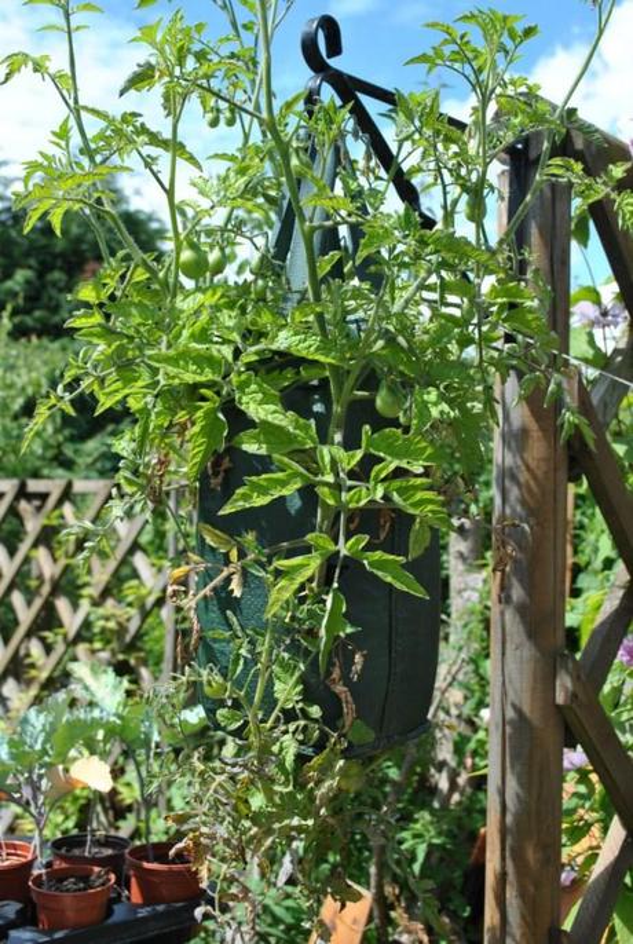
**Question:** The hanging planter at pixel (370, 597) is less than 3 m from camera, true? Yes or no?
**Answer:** Yes.

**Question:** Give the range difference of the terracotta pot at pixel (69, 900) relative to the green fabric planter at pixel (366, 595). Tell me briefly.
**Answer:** Around 0.32 m, I think.

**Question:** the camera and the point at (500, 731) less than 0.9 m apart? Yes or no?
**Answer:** No.

